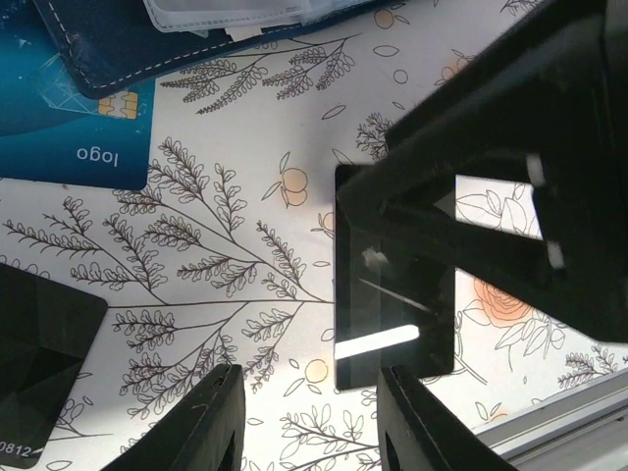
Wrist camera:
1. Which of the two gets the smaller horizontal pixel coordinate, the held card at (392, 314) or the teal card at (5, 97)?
the teal card
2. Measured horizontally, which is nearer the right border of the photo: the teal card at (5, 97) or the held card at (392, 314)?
the held card
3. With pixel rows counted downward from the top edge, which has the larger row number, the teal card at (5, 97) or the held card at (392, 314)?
the held card
